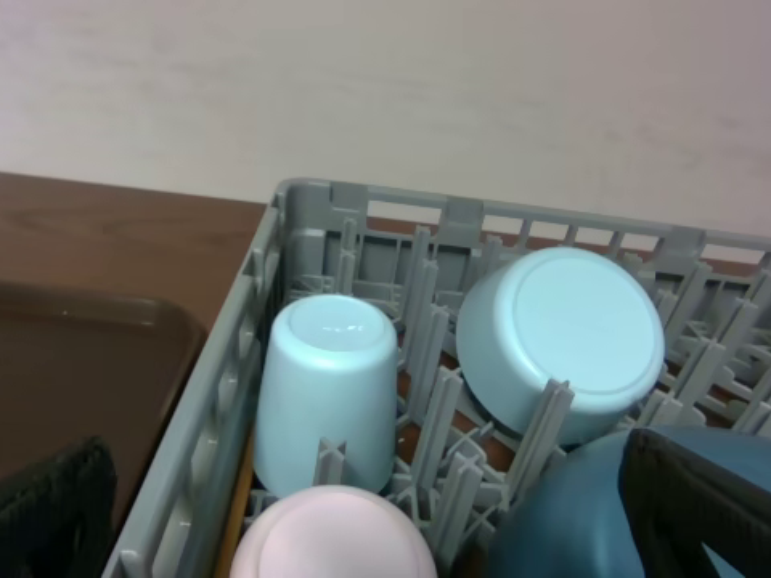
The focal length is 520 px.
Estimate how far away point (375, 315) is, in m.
0.244
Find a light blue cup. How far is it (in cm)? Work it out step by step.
Position in the image: (333, 350)
Edges: (261, 394), (396, 399)
Span in pixels = √((396 − 261)² + (399 − 394)²) = 135 px
Physical span ≈ 6.1 cm
Distance from the camera = focal length × physical span / span in pixels = 520 × 6.1 / 135 = 23.5 cm
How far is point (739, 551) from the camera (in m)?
0.066
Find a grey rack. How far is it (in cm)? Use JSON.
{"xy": [768, 326], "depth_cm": 45.1}
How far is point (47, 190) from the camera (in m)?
0.571
